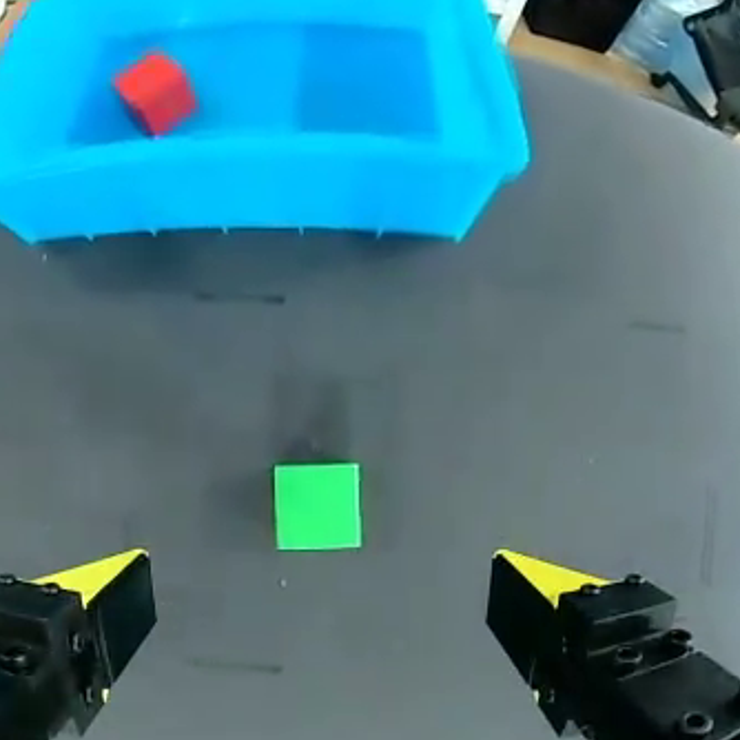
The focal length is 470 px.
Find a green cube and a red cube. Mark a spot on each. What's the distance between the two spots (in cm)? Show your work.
Green cube: pixel (317, 504), depth ≈ 15.4 cm
Red cube: pixel (158, 91), depth ≈ 17.2 cm
Difference in the image plane ≈ 19.3 cm
Depth difference = 17.2 - 15.4 = 1.8 cm
Distance = sqrt(difference in the image plane^2 + depth difference^2) = sqrt(19.3^2 + 1.8^2) = 19.4 cm
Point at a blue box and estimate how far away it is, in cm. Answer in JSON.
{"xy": [238, 211], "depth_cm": 17.8}
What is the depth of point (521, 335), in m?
0.20
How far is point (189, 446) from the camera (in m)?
0.18
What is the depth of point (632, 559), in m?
0.18
